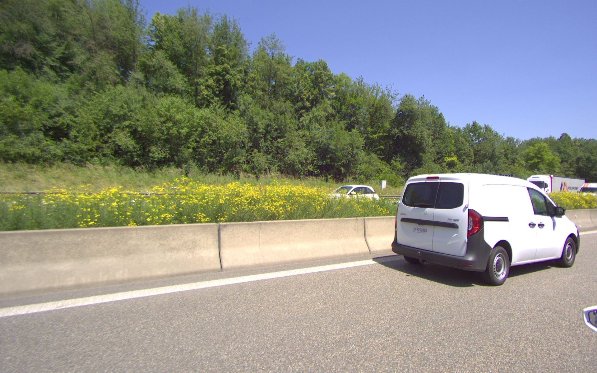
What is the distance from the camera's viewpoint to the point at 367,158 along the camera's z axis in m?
46.4

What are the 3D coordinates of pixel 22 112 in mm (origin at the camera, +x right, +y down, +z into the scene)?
(-21737, -5701, 23927)

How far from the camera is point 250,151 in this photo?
37258mm

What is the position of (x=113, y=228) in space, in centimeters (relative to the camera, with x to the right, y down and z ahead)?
(-292, 59, 476)

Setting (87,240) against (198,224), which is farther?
(198,224)

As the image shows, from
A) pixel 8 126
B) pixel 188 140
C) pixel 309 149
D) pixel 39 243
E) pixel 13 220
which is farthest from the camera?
pixel 309 149

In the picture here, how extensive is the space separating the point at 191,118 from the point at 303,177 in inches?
556

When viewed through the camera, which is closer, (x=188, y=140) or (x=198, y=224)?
(x=198, y=224)

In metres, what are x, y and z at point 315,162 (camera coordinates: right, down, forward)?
(1.87, -3.32, 39.55)

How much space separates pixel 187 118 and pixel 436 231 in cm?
2946

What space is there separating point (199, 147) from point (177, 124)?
11.2ft

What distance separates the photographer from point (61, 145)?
2568 centimetres

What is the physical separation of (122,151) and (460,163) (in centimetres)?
6257

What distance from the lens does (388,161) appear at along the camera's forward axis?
52.5 m

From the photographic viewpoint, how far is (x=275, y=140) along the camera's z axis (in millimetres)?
35682

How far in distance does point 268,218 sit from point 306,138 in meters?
36.5

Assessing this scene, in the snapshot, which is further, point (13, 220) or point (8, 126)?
point (8, 126)

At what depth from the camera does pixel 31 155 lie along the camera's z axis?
23.9 meters

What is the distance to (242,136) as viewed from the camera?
34693 millimetres

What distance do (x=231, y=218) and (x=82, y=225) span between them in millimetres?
2437

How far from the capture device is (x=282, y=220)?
6258 millimetres

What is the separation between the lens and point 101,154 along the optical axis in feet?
90.7

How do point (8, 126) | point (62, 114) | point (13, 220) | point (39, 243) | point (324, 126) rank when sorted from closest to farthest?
point (39, 243)
point (13, 220)
point (8, 126)
point (62, 114)
point (324, 126)
